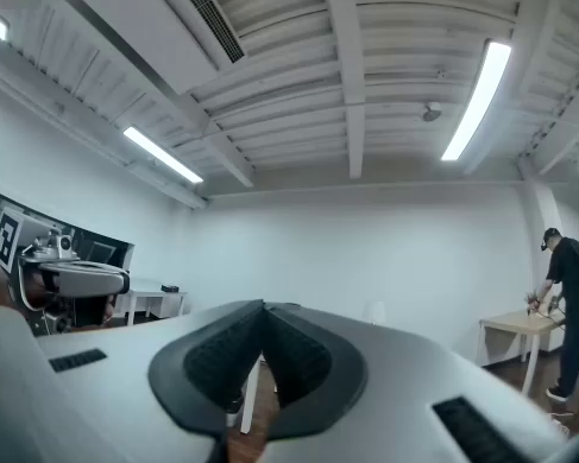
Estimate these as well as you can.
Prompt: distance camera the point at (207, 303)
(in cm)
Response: Estimated at 231.5 centimeters.

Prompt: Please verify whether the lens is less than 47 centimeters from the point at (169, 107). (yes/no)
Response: No.

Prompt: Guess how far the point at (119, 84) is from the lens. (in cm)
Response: 91.2 centimeters from the camera.

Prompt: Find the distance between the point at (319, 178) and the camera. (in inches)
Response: Close to 84.9 inches.

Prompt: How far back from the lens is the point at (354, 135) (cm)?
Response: Maybe 136.9 centimeters.

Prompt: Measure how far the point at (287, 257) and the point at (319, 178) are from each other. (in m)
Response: I get 1.026 meters.

